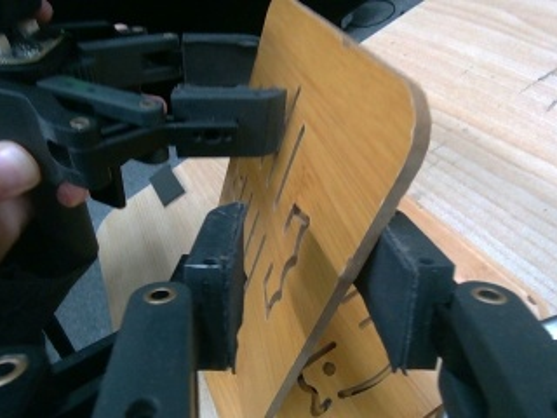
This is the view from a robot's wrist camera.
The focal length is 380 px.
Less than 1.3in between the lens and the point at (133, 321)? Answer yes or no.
No.

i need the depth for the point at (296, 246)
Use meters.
0.122m.

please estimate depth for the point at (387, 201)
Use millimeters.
88mm.

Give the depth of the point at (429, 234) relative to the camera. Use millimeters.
190mm.

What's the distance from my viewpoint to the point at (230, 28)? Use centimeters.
119.1cm.

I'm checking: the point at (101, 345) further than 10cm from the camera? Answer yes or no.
No.

